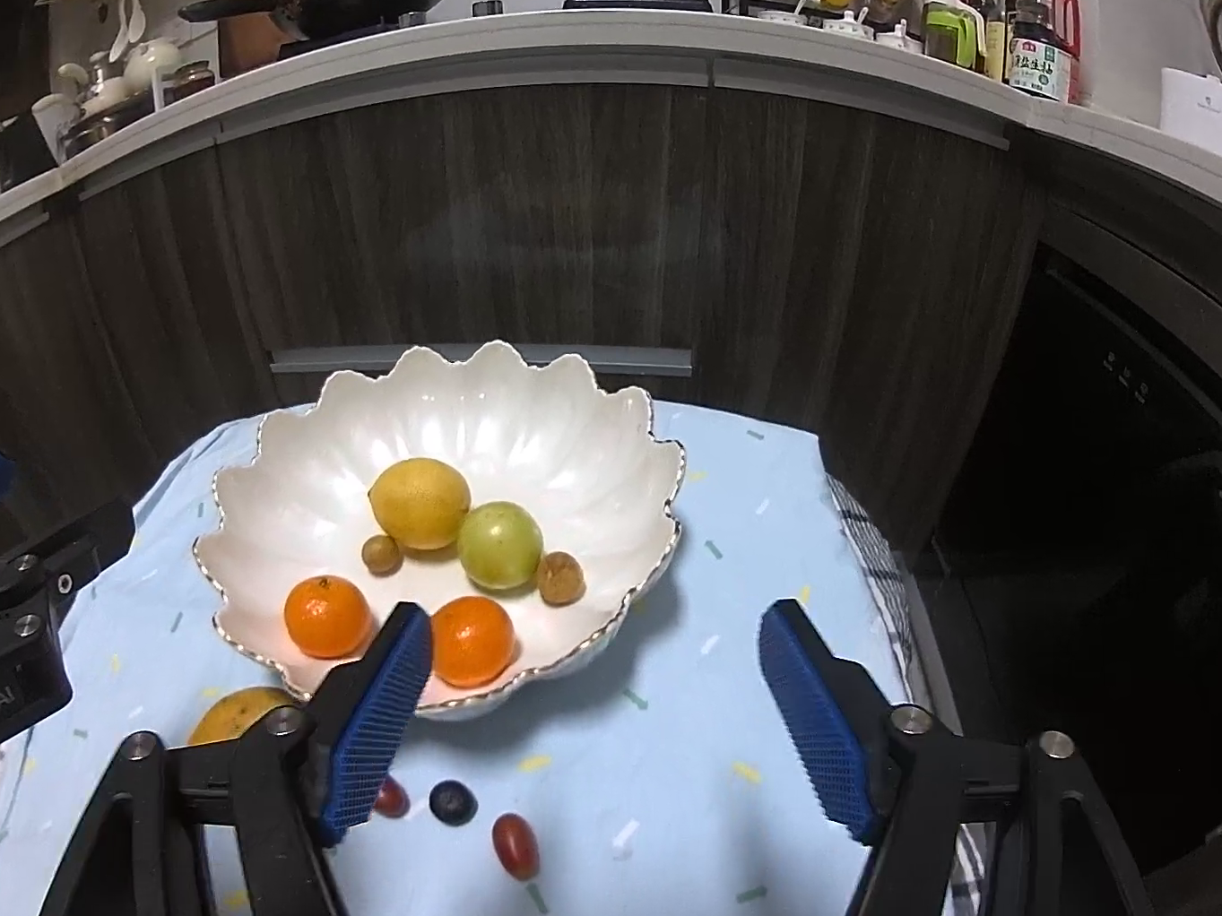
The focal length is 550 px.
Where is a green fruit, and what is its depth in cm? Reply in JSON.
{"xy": [499, 540], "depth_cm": 29.0}
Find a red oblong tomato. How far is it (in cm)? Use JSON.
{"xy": [515, 840], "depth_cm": 19.2}
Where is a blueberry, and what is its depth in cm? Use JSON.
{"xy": [450, 799], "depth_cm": 20.8}
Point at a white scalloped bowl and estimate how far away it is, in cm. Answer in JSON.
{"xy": [530, 436], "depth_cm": 39.5}
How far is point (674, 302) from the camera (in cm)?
60.7
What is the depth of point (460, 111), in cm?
48.3
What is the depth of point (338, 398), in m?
0.38
